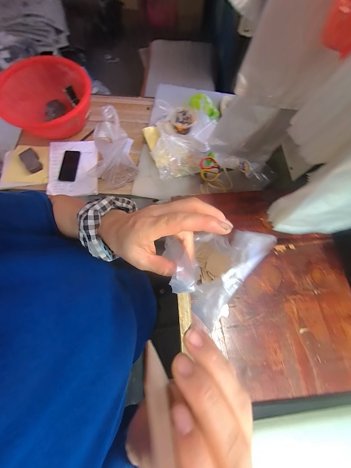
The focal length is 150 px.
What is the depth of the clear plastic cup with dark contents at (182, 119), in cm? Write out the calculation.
Edge pixels: (183, 107), (183, 135)
Physical size ≈ 12.5 cm
Apparent size = 135 − 107 = 28 px
Depth = focal length × physical size ÷ apparent size = 150 × 12.5 ÷ 28 = 67.0 cm
